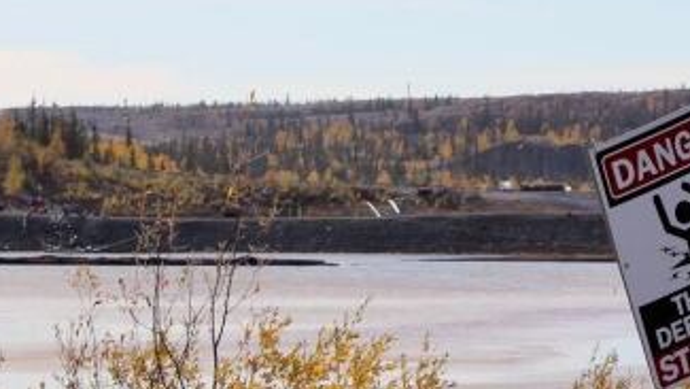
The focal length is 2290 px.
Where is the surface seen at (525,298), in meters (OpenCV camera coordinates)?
(4.54, 2.62, 57.67)

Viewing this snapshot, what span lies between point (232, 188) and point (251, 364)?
0.91 metres

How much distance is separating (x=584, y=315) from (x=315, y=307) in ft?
19.7

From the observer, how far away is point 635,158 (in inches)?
339

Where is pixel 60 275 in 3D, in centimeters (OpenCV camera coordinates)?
(-909, 258, 7317)

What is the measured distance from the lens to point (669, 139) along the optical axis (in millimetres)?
8635

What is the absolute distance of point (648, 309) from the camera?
856cm

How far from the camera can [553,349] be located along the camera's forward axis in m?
38.8

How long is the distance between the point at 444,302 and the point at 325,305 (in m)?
3.39

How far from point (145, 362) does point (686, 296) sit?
3.58 metres

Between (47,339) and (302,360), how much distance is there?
29059mm

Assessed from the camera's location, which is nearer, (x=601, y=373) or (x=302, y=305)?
(x=601, y=373)

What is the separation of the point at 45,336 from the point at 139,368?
30198mm

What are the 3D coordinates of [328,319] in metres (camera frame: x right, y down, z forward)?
(-0.33, 2.46, 44.89)

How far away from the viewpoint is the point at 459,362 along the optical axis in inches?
1405

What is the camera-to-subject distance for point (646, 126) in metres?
8.59

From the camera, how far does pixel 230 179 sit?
11.6 metres

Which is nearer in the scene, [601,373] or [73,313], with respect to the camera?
[601,373]

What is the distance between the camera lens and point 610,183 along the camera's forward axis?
854 cm

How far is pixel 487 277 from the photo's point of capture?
71.8m
